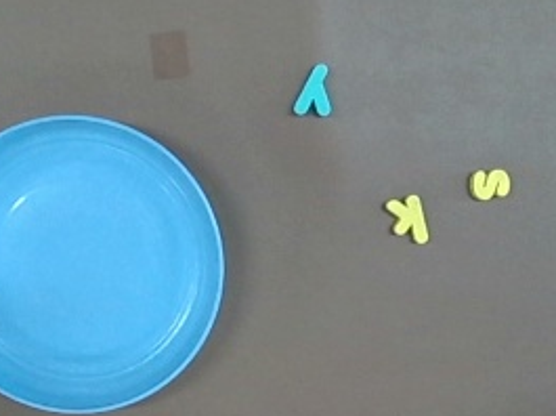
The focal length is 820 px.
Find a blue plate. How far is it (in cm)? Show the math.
Location: (70, 242)
Endpoints: (74, 116), (74, 412)
Apparent size = 412 - 116 = 296 px
Physical size ≈ 19.7 cm
Distance = focal length · physical size / apparent size = 820 · 19.7 / 296 = 54.6 cm
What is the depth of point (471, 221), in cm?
55.2
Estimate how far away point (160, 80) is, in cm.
53.8
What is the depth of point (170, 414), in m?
0.575
